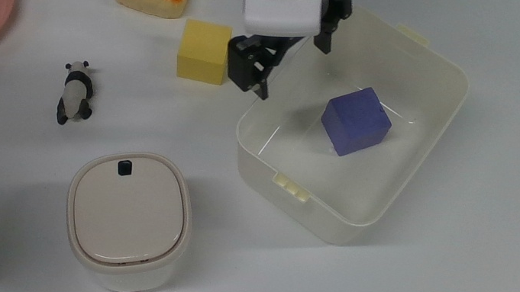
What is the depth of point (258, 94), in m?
0.738
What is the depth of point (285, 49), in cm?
68.7
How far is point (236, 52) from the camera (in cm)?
66.7
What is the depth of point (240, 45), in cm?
66.2
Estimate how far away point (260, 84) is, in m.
0.713
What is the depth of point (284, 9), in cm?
55.7
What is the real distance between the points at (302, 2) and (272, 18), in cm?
2.7
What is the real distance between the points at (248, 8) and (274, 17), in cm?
2.4
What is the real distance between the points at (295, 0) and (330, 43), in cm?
20.4
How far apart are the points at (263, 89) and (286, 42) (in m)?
0.073
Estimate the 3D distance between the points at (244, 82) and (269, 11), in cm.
14.2
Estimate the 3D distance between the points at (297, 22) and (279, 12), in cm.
1.7
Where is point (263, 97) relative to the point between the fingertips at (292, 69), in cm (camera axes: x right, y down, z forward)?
-3.4, 3.2, -1.9
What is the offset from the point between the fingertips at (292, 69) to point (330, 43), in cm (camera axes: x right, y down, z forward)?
4.1, -2.9, -1.2
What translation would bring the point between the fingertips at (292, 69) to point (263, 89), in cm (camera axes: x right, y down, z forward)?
-3.5, 2.4, -3.2
